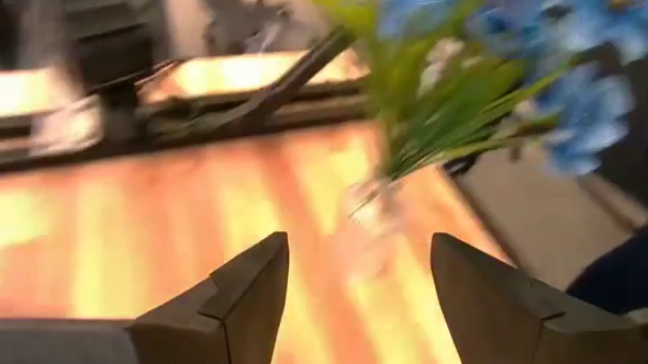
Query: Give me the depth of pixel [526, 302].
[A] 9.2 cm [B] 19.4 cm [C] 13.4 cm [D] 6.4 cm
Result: [D] 6.4 cm
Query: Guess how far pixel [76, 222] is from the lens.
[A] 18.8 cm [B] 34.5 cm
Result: [B] 34.5 cm
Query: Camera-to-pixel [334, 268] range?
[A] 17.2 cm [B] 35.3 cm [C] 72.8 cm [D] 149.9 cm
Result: [B] 35.3 cm
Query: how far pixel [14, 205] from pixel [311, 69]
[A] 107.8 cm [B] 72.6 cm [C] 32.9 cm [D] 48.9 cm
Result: [C] 32.9 cm
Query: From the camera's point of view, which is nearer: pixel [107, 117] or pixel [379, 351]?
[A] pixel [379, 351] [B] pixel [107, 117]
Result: [A] pixel [379, 351]
